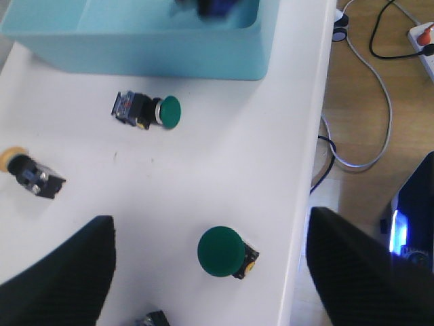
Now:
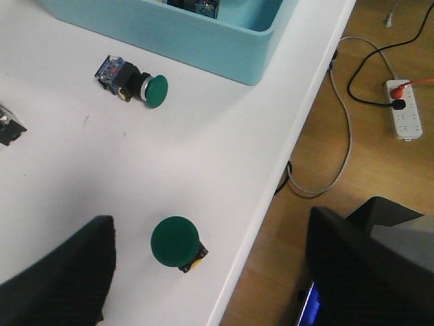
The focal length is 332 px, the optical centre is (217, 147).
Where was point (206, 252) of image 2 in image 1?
[257, 254]
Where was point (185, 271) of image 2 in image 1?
[240, 277]
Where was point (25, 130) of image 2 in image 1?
[64, 180]
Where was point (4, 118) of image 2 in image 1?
[43, 175]
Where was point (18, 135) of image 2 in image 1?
[60, 187]
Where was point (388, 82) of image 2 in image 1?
[411, 30]
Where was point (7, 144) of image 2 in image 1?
[53, 197]
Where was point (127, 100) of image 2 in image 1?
[146, 128]
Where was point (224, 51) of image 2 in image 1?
[220, 54]
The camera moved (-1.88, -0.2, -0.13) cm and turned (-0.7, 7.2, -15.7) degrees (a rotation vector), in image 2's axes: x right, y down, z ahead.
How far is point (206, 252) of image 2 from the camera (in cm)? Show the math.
Match in image 1: (257, 254)
Lens distortion: small
With the camera's turn undone = (257, 254) rotated by (0.7, -7.2, 15.7) degrees = (186, 251)
Shift in x = 186 − 206 = -20 px
Pixels from centre = 186 − 217 = -31 px
Depth = (focal length × move right − pixels from centre × move ahead) / shift = (332 × (-1.88) − (-31) × (-0.13)) / (-20) = (-624.16 − 4.03) / (-20) = -628.19 / (-20) = 31.4 cm
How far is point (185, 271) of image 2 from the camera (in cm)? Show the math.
Match in image 1: (240, 277)
Lens distortion: small
With the camera's turn undone = (240, 277) rotated by (0.7, -7.2, 15.7) degrees = (163, 269)
Shift in x = 163 − 185 = -22 px
Pixels from centre = 163 − 217 = -54 px
Depth = (focal length × move right − pixels from centre × move ahead) / shift = (332 × (-1.88) − (-54) × (-0.13)) / (-22) = (-624.16 − 7.02) / (-22) = -631.18 / (-22) = 28.7 cm
